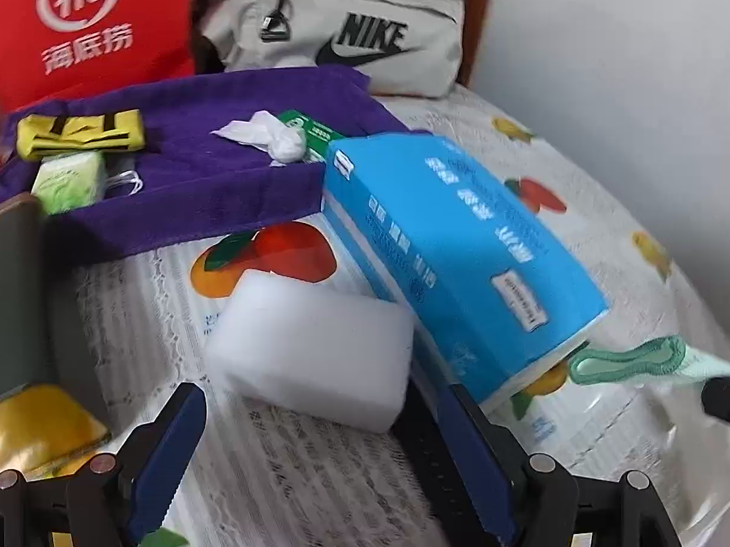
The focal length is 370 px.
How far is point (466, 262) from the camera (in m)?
0.142
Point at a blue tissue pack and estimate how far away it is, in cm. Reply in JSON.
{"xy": [439, 237], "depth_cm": 15.0}
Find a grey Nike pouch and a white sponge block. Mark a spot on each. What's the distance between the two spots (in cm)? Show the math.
Grey Nike pouch: at (286, 7), depth ≈ 30.5 cm
White sponge block: at (316, 350), depth ≈ 14.0 cm
Offset in the image plane ≈ 32.8 cm
Depth offset = 30.5 − 14.0 = 16.5 cm
Straight-line distance = √(offset in the image plane² + depth offset²) = √(32.8² + 16.5²) = 36.7 cm
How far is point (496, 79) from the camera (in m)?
0.549
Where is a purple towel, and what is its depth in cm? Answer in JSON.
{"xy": [207, 185], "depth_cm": 19.4}
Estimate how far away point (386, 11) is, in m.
0.333
